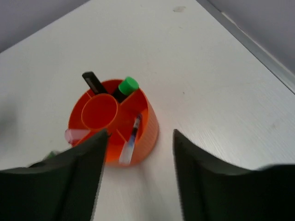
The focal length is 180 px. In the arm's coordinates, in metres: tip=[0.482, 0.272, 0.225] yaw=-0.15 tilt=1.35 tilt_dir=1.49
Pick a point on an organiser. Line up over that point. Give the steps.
Organiser: pixel (152, 130)
Going straight down, the gripper lands at: (173, 170)
Error right in the image ≈ -0.025 m
Error up in the image ≈ 0.057 m
Image right, in the arm's axes = (cos(yaw), sin(yaw)) = (cos(-0.15), sin(-0.15)) = (0.989, -0.149)
Image up, in the arm's axes = (-sin(yaw), cos(yaw)) = (0.149, 0.989)
Move = error right × image right + error up × image up = -0.025 × (0.989, -0.149) + 0.057 × (0.149, 0.989) = (-0.016, 0.060) m
New position = tip + move = (0.482, 0.272) + (-0.016, 0.060) = (0.466, 0.332) m
Length of the move = √((-0.016)² + 0.060²) = 0.062 m
Lined up before the move (within 0.02 m)? 0.062 ≥ 0.02, so no
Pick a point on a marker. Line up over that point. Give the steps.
Marker: pixel (127, 87)
Going straight down, the gripper lands at: (173, 170)
Error right in the image ≈ -0.057 m
Error up in the image ≈ 0.120 m
Image right, in the arm's axes = (cos(yaw), sin(yaw)) = (cos(-0.15), sin(-0.15)) = (0.989, -0.149)
Image up, in the arm's axes = (-sin(yaw), cos(yaw)) = (0.149, 0.989)
Move = error right × image right + error up × image up = -0.057 × (0.989, -0.149) + 0.120 × (0.149, 0.989) = (-0.038, 0.127) m
New position = tip + move = (0.482, 0.272) + (-0.038, 0.127) = (0.444, 0.399) m
Length of the move = √((-0.038)² + 0.127²) = 0.133 m
Lined up before the move (within 0.02 m)? 0.133 ≥ 0.02, so no
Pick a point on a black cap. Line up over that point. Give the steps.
Black cap: pixel (92, 81)
Going straight down, the gripper lands at: (173, 170)
Error right in the image ≈ -0.114 m
Error up in the image ≈ 0.130 m
Image right, in the arm's axes = (cos(yaw), sin(yaw)) = (cos(-0.15), sin(-0.15)) = (0.989, -0.149)
Image up, in the arm's axes = (-sin(yaw), cos(yaw)) = (0.149, 0.989)
Move = error right × image right + error up × image up = -0.114 × (0.989, -0.149) + 0.130 × (0.149, 0.989) = (-0.093, 0.146) m
New position = tip + move = (0.482, 0.272) + (-0.093, 0.146) = (0.389, 0.418) m
Length of the move = √((-0.093)² + 0.146²) = 0.173 m
Lined up before the move (within 0.02 m)? 0.173 ≥ 0.02, so no
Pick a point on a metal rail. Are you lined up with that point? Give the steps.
Metal rail: pixel (258, 50)
Going straight down, the gripper lands at: (173, 170)
Error right in the image ≈ 0.195 m
Error up in the image ≈ 0.238 m
Image right, in the arm's axes = (cos(yaw), sin(yaw)) = (cos(-0.15), sin(-0.15)) = (0.989, -0.149)
Image up, in the arm's axes = (-sin(yaw), cos(yaw)) = (0.149, 0.989)
Move = error right × image right + error up × image up = 0.195 × (0.989, -0.149) + 0.238 × (0.149, 0.989) = (0.228, 0.206) m
New position = tip + move = (0.482, 0.272) + (0.228, 0.206) = (0.710, 0.478) m
Length of the move = √(0.228² + 0.206²) = 0.307 m
Lined up (within 0.02 m)? 0.307 ≥ 0.02, so no
